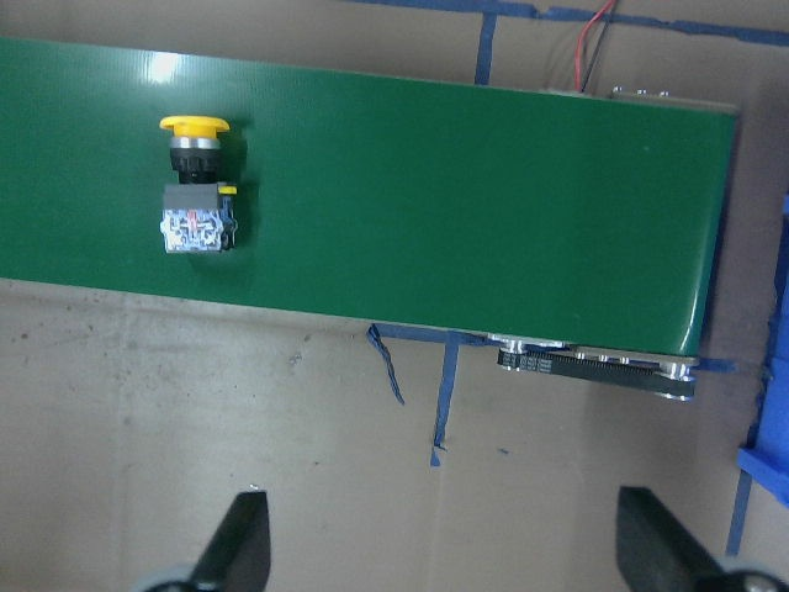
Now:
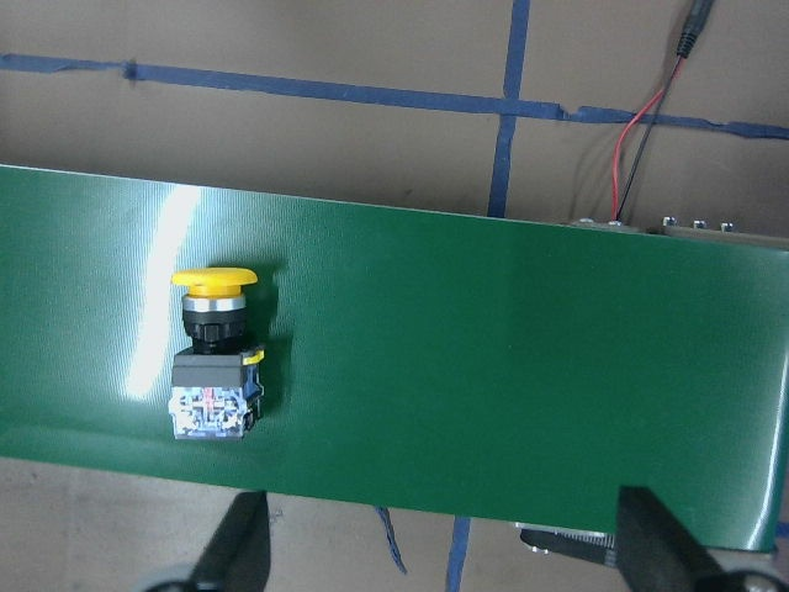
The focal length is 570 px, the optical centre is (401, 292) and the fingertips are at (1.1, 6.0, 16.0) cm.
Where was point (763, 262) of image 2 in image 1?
[695, 119]
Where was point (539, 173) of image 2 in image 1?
[516, 63]
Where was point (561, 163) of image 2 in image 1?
[534, 55]
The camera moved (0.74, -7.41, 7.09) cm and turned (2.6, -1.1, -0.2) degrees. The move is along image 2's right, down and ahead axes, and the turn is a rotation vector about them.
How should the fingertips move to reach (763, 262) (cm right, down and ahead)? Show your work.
Match in image 1: (695, 119)
Lens distortion: small
With the camera's turn undone = (695, 119) rotated by (-2.6, 1.1, 0.2) degrees = (706, 146)
Disparity in y = 146 - 262 = -116 px
Pixels from centre = 146 - 292 = -146 px
Depth = (focal length * move down - pixels from centre * move ahead) / disparity = (570 * (-7.41) - (-146) * 7.09) / (-116) = (-4223.7 - (-1035.14)) / (-116) = -3188.56 / (-116) = 27.5 cm
Right of the camera = (x - centre x) * depth / focal length = (763 - 401) * 27.5 / 570 = 17.5 cm
Down from the camera = (y - centre y) * depth / focal length = (262 - 292) * 27.5 / 570 = -1.4 cm
From the fingertips = (right, down, depth) - fingertips = (17.5, -1.4, 27.5) - (1.1, 6.0, 16.0) = (16.4, -7.4, 11.5) cm
Between the fingers? no
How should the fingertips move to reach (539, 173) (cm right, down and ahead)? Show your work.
Match in image 1: (516, 63)
Lens distortion: small
With the camera's turn undone = (516, 63) rotated by (-2.6, 1.1, 0.2) degrees = (526, 92)
Disparity in y = 92 - 173 = -81 px
Pixels from centre = 92 - 292 = -200 px
Depth = (focal length * move down - pixels from centre * move ahead) / disparity = (570 * (-7.41) - (-200) * 7.09) / (-81) = (-4223.7 - (-1418)) / (-81) = -2805.7 / (-81) = 34.6 cm
Right of the camera = (x - centre x) * depth / focal length = (539 - 401) * 34.6 / 570 = 8.4 cm
Down from the camera = (y - centre y) * depth / focal length = (173 - 292) * 34.6 / 570 = -7.2 cm
From the fingertips = (right, down, depth) - fingertips = (8.4, -7.2, 34.6) - (1.1, 6.0, 16.0) = (7.3, -13.2, 18.6) cm
Between the fingers? no
